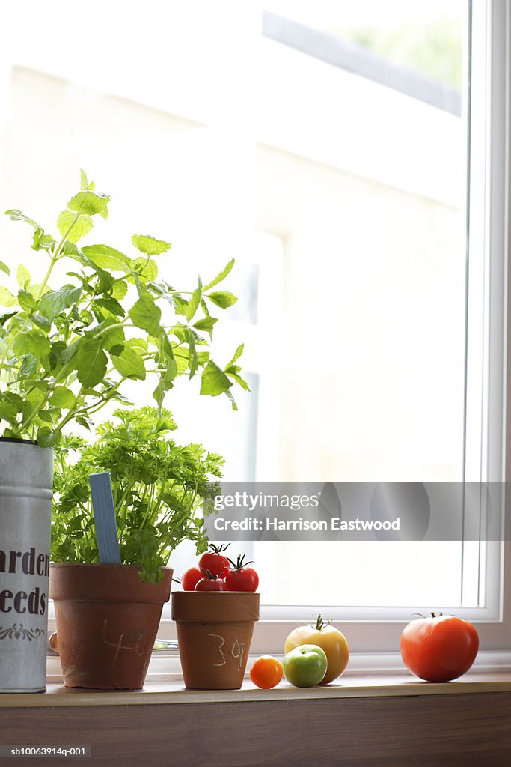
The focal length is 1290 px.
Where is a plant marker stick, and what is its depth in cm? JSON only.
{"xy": [104, 517], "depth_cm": 119.7}
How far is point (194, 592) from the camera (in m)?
1.270
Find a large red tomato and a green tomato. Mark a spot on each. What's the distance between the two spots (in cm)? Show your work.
Large red tomato: pixel (439, 647), depth ≈ 142.4 cm
Green tomato: pixel (305, 666), depth ≈ 131.2 cm
Difference across the image ≈ 15.2 cm
Depth difference = 142.4 - 131.2 = 11.2 cm
Distance = √(difference across the image² + depth difference²) = √(15.2² + 11.2²) = 18.9 cm
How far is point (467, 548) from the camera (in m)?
1.739
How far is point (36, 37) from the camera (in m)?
1.723
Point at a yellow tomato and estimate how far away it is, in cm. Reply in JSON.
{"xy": [325, 643], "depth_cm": 137.1}
